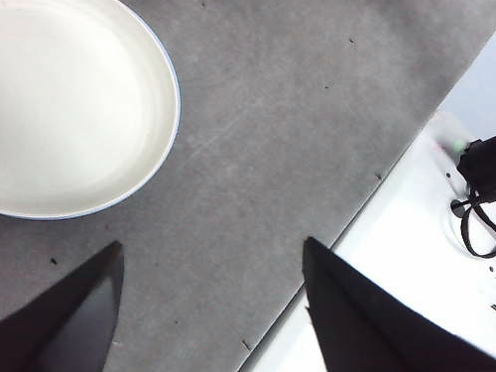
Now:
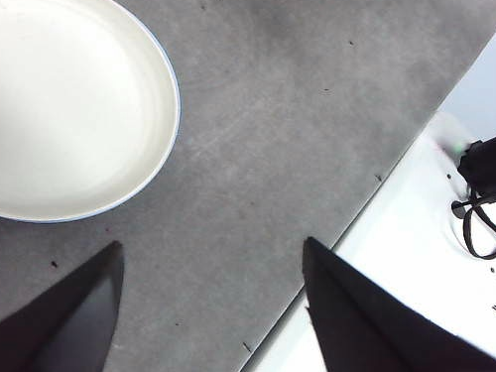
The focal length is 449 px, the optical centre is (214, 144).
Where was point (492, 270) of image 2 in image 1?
[491, 269]
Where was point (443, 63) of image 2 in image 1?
[443, 62]
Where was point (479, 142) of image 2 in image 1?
[479, 141]
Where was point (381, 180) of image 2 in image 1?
[381, 178]
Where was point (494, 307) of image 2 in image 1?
[493, 306]
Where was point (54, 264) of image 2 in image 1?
[53, 261]
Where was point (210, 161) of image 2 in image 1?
[210, 159]
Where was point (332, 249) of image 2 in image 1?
[332, 248]
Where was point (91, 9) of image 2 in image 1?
[91, 5]
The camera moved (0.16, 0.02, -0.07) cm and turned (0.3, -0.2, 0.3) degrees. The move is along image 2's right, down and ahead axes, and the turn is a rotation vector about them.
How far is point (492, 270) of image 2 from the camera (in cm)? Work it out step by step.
Same point in image 1: (491, 269)
Lens distortion: small
Corrected for the turn = (491, 269) rotated by (-0.3, 0.2, -0.3) degrees = (494, 270)
Shift in x = 494 - 492 = 2 px, too small to triangulate
Depth by eye ~ 47.8 cm
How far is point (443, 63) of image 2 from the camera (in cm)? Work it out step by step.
Same point in image 1: (443, 62)
Lens distortion: small
Corrected for the turn = (443, 62) rotated by (-0.3, 0.2, -0.3) degrees = (444, 63)
Shift in x = 444 - 443 = 1 px, too small to triangulate
Depth by eye ~ 57.5 cm
